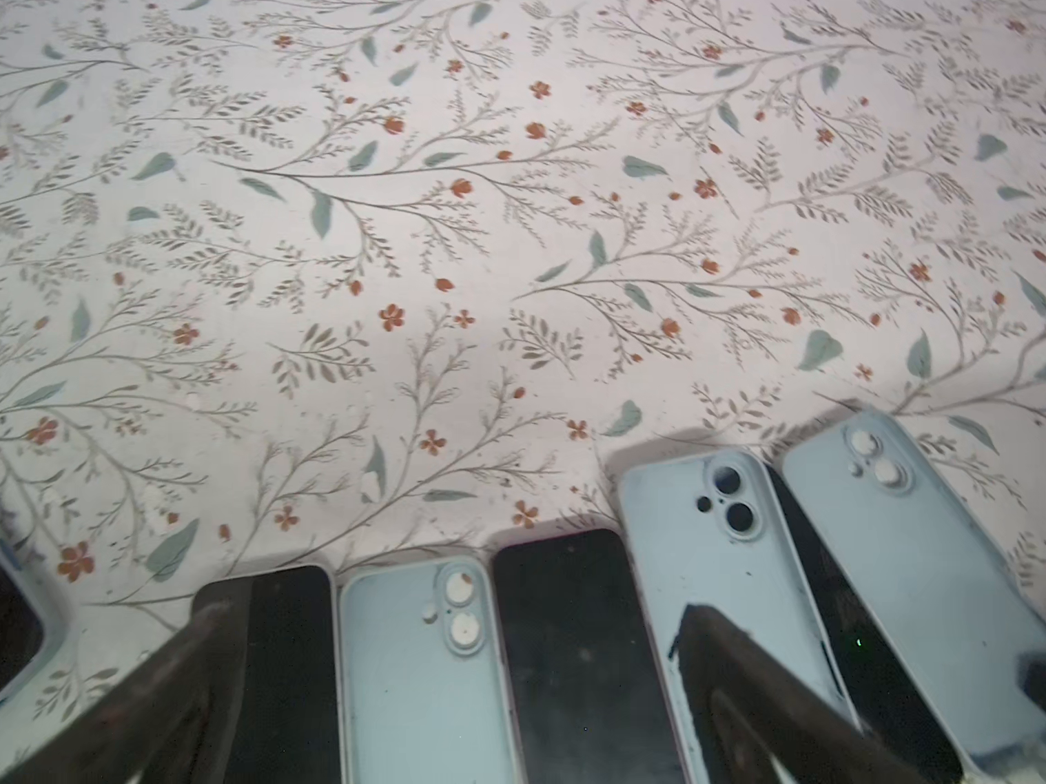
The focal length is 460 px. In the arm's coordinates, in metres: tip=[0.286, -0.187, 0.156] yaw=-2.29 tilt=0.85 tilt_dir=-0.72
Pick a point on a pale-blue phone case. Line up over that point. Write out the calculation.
Pale-blue phone case: at (426, 716)
Going straight down, the gripper lands at: (453, 595)
Error right in the image ≈ -0.012 m
Error up in the image ≈ -0.049 m
Image right, in the arm's axes = (cos(yaw), sin(yaw)) = (cos(-2.29), sin(-2.29)) = (-0.659, -0.752)
Image up, in the arm's axes = (-sin(yaw), cos(yaw)) = (0.752, -0.659)
Move = error right * image right + error up * image up = -0.012 * (-0.659, -0.752) + (-0.049) * (0.752, -0.659) = (-0.029, 0.041) m
New position = tip + move = (0.286, -0.187) + (-0.029, 0.041) = (0.257, -0.146) m
Length of the move = sqrt((-0.029)^2 + 0.041^2) = 0.050 m
Lined up to begin with (within 0.02 m)? 0.050 >= 0.02, so no
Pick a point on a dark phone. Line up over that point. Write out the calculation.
Dark phone: at (588, 690)
Going straight down, the gripper lands at: (453, 595)
Error right in the image ≈ 0.063 m
Error up in the image ≈ -0.039 m
Image right, in the arm's axes = (cos(yaw), sin(yaw)) = (cos(-2.29), sin(-2.29)) = (-0.659, -0.752)
Image up, in the arm's axes = (-sin(yaw), cos(yaw)) = (0.752, -0.659)
Move = error right * image right + error up * image up = 0.063 * (-0.659, -0.752) + (-0.039) * (0.752, -0.659) = (-0.071, -0.022) m
New position = tip + move = (0.286, -0.187) + (-0.071, -0.022) = (0.215, -0.209) m
Length of the move = sqrt((-0.071)^2 + (-0.022)^2) = 0.074 m
Lined up to begin with (within 0.02 m)? 0.074 >= 0.02, so no
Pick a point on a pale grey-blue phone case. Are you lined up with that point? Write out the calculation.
Pale grey-blue phone case: at (923, 564)
Going straight down, the gripper lands at: (453, 595)
Error right in the image ≈ 0.244 m
Error up in the image ≈ 0.011 m
Image right, in the arm's axes = (cos(yaw), sin(yaw)) = (cos(-2.29), sin(-2.29)) = (-0.659, -0.752)
Image up, in the arm's axes = (-sin(yaw), cos(yaw)) = (0.752, -0.659)
Move = error right * image right + error up * image up = 0.244 * (-0.659, -0.752) + 0.011 * (0.752, -0.659) = (-0.153, -0.191) m
New position = tip + move = (0.286, -0.187) + (-0.153, -0.191) = (0.133, -0.378) m
Length of the move = sqrt((-0.153)^2 + (-0.191)^2) = 0.245 m
Lined up (within 0.02 m)? 0.245 >= 0.02, so no
